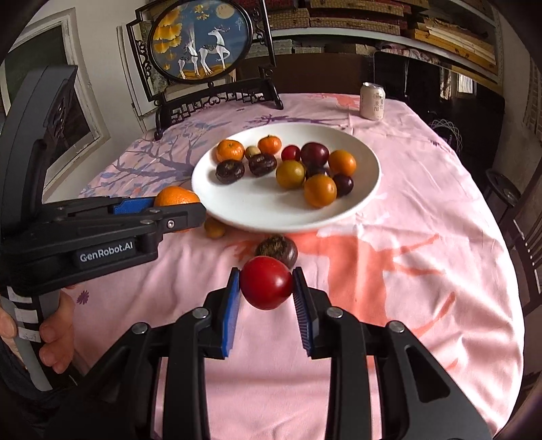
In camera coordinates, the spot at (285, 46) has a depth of 943 mm.
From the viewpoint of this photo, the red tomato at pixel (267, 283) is 107 mm away.
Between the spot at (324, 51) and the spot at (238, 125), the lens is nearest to the spot at (238, 125).
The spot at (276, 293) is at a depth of 107 mm.
